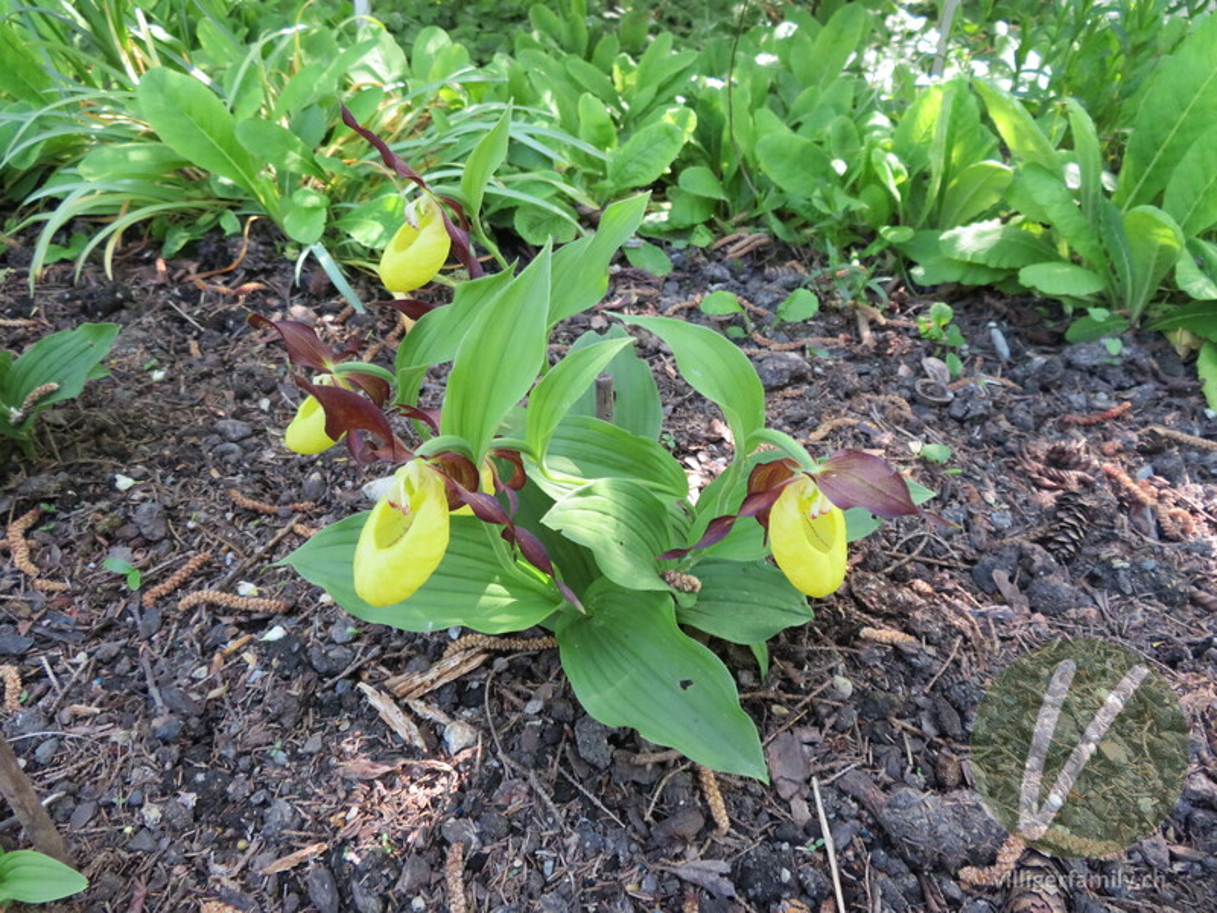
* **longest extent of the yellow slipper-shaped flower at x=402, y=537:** 34 millimetres
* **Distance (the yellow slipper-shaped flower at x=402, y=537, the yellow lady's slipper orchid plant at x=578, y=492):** 54 millimetres
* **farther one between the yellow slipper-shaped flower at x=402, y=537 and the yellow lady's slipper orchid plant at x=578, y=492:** the yellow lady's slipper orchid plant
